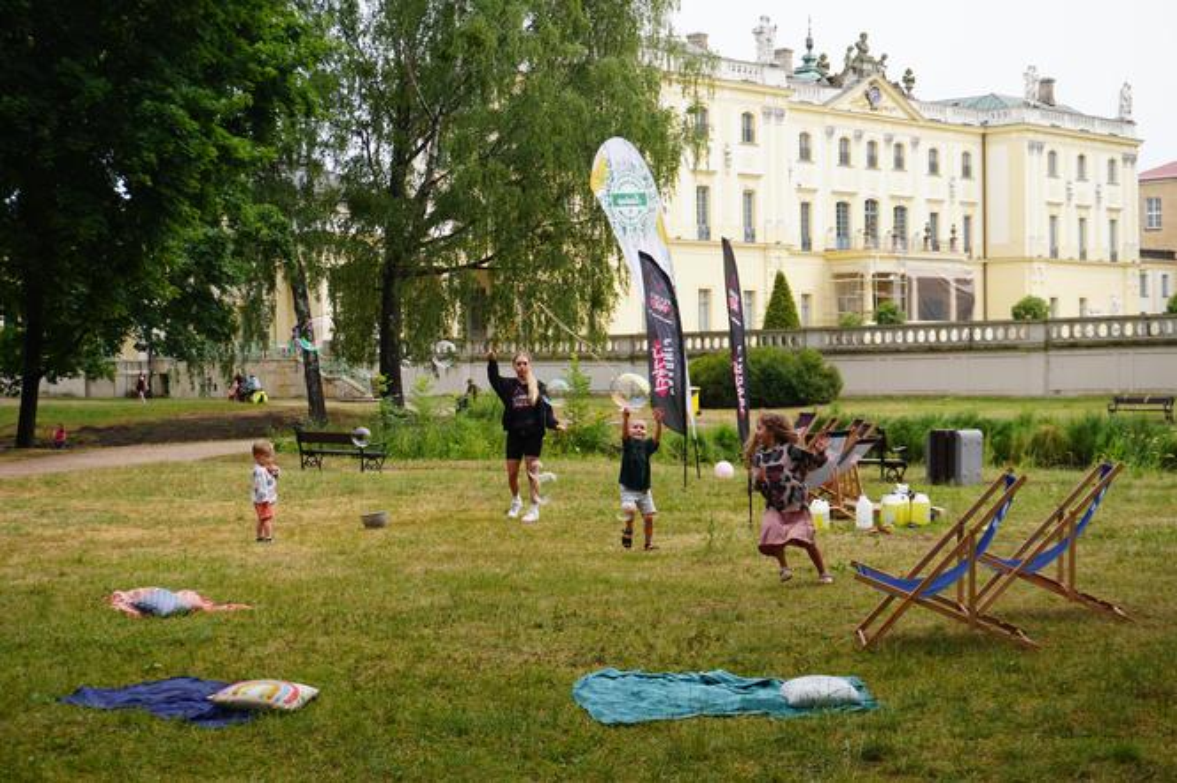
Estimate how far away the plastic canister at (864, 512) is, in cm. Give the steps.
Endpoints: (864, 495), (864, 530)
Physical span ≈ 36.7 cm
Span in pixels = 530 − 495 = 35 px
Focal length ≈ 1720 px
Depth = focal length × physical span / span in pixels = 1720 × 36.7 / 35 = 1803.5 cm
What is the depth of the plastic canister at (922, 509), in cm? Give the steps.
Endpoints: (921, 492), (921, 526)
Physical span ≈ 35.7 cm
Span in pixels = 526 − 492 = 34 px
Depth = focal length × physical span / span in pixels = 1720 × 35.7 / 34 = 1806.0 cm
